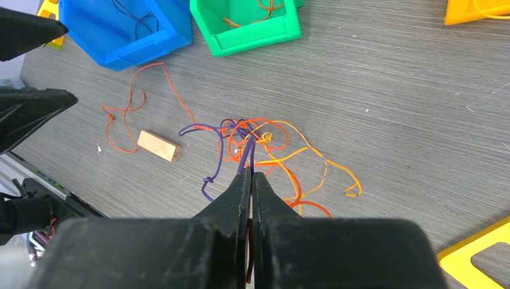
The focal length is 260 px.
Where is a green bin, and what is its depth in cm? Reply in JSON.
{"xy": [229, 40], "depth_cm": 32.8}
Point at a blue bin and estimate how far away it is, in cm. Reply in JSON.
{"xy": [121, 48], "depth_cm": 38.2}
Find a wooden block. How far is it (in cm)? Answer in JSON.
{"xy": [156, 144], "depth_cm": 39.6}
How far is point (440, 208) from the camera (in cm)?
26.4
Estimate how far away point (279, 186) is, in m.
0.33
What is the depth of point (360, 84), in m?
0.30
